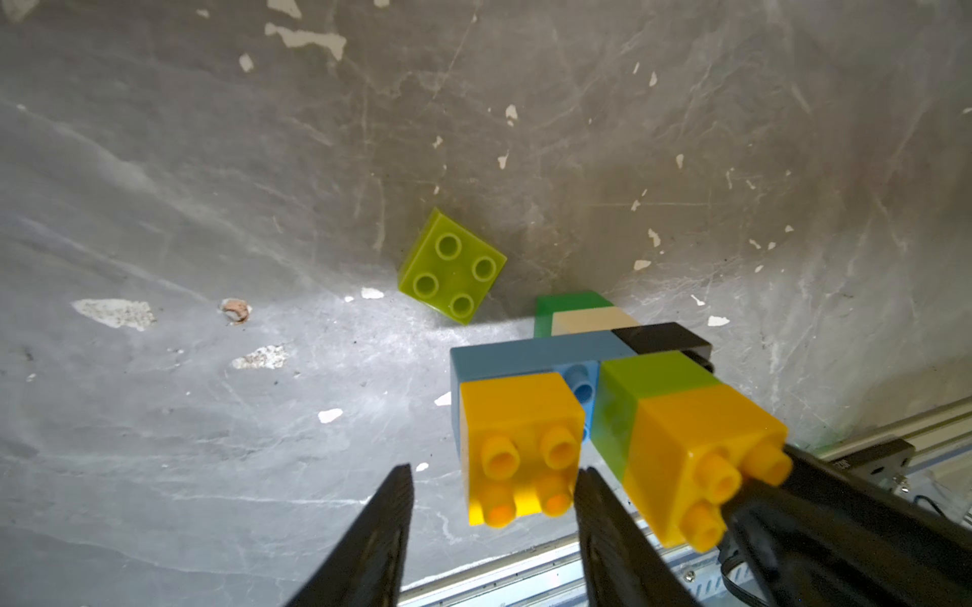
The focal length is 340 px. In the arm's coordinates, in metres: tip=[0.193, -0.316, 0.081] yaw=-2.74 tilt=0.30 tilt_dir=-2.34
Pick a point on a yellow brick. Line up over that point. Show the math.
Yellow brick: pixel (521, 422)
Spot straight below the gripper: (488, 489)
Offset right in the picture ≈ 0.008 m
Offset up in the picture ≈ 0.022 m
Picture right, in the arm's axes = (cos(yaw), sin(yaw)) = (cos(-2.74), sin(-2.74)) = (-0.920, -0.391)
Picture up, in the arm's axes = (-sin(yaw), cos(yaw)) = (0.391, -0.920)
Move = offset right * picture right + offset up * picture up = 0.008 * (-0.920, -0.391) + 0.022 * (0.391, -0.920) = (0.001, -0.023) m
Target = tip + move = (0.193, -0.316) + (0.001, -0.023) = (0.194, -0.339) m
Length of the move = sqrt(0.001^2 + (-0.023)^2) = 0.023 m
Lined up before the move (within 0.02 m)? 0.023 >= 0.02, so no
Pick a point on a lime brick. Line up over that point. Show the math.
Lime brick: pixel (450, 268)
Spot straight below the gripper: (488, 489)
Offset right in the picture ≈ 0.001 m
Offset up in the picture ≈ 0.045 m
Picture right, in the arm's axes = (cos(yaw), sin(yaw)) = (cos(-2.74), sin(-2.74)) = (-0.920, -0.391)
Picture up, in the arm's axes = (-sin(yaw), cos(yaw)) = (0.391, -0.920)
Move = offset right * picture right + offset up * picture up = 0.001 * (-0.920, -0.391) + 0.045 * (0.391, -0.920) = (0.017, -0.042) m
Target = tip + move = (0.193, -0.316) + (0.017, -0.042) = (0.210, -0.358) m
Length of the move = sqrt(0.017^2 + (-0.042)^2) = 0.045 m
Lined up before the move (within 0.02 m)? 0.045 >= 0.02, so no
